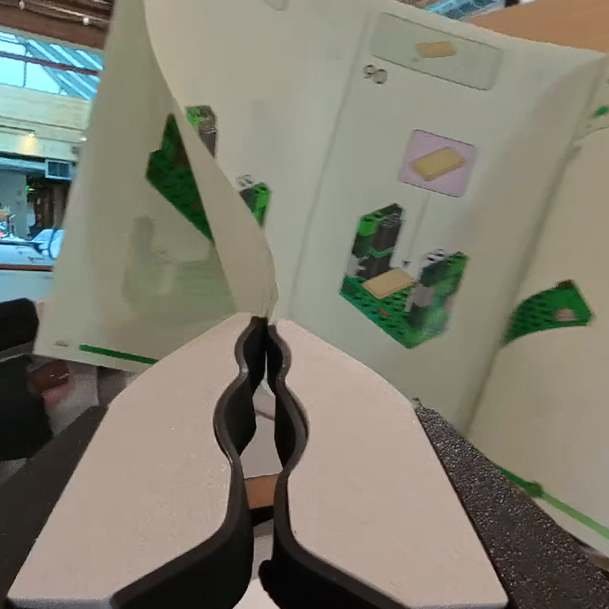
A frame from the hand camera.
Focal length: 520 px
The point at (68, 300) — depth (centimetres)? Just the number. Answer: 17.6
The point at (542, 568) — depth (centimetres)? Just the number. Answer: 6.7
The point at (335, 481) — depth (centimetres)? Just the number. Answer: 7.8
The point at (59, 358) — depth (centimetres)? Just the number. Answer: 17.7
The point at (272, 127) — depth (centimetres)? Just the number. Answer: 21.0
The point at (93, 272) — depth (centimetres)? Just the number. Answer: 18.0
